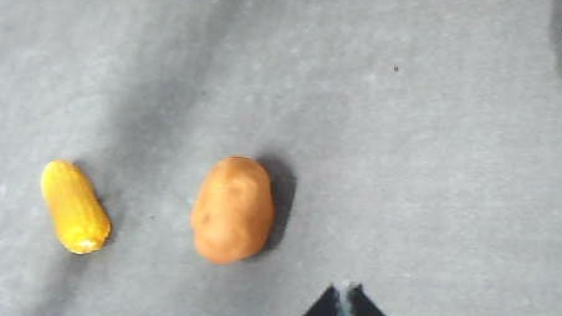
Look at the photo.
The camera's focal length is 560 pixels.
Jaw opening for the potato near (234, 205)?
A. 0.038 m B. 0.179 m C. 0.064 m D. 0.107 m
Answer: C
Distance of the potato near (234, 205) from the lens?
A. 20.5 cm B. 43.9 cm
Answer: B
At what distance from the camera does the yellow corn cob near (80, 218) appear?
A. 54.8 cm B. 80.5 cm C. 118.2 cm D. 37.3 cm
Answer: A
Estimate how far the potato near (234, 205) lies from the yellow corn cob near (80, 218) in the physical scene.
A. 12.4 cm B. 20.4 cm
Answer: B
